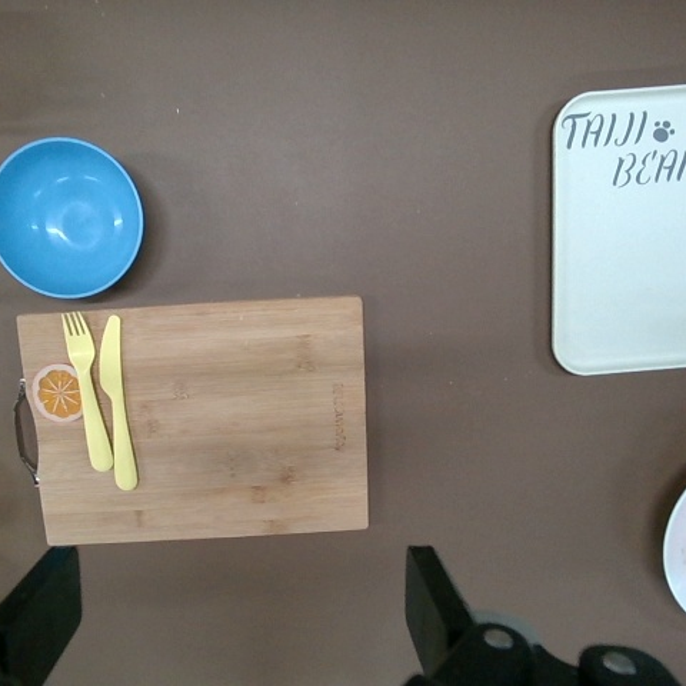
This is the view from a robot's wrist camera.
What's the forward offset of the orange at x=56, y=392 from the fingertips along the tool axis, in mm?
That'd be 368 mm.
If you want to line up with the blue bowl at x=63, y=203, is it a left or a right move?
Left, that's it.
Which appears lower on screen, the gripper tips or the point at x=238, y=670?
The point at x=238, y=670 is lower in the picture.
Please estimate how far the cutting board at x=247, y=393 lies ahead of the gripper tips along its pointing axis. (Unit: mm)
374 mm.
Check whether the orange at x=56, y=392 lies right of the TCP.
no
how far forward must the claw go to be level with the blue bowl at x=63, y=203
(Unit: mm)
About 354 mm along the axis.
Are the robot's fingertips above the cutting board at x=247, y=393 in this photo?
No.
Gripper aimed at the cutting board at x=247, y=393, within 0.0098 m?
no
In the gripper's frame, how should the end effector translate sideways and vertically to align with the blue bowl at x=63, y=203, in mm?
Move 187 mm left and 165 mm up.
